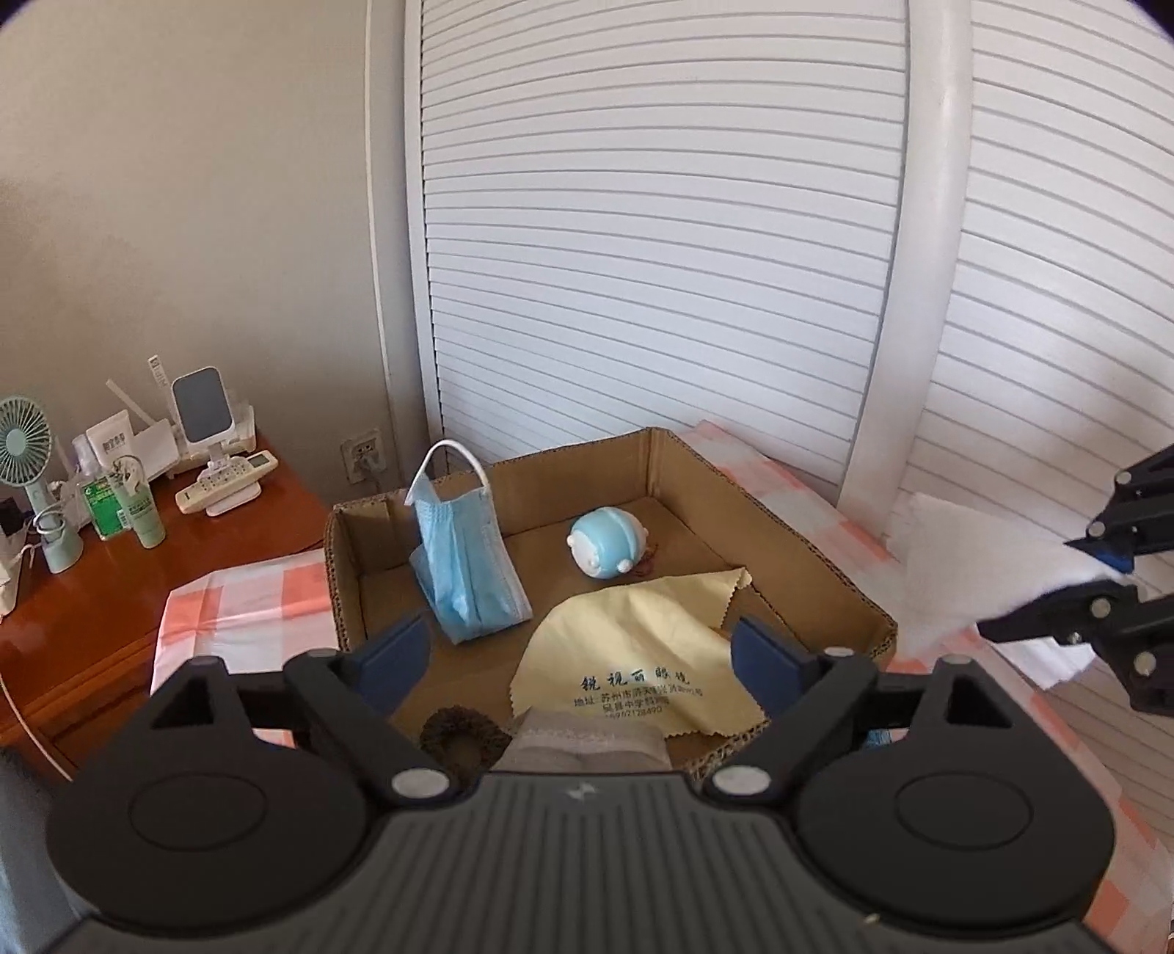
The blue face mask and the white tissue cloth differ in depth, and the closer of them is the white tissue cloth.
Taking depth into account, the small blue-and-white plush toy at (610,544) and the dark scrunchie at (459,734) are 14.9 cm apart.
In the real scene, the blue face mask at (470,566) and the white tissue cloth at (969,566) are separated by 24.2 cm, point to point.
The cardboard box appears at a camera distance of 29.5 cm.
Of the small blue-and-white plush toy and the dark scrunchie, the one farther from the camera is the small blue-and-white plush toy.
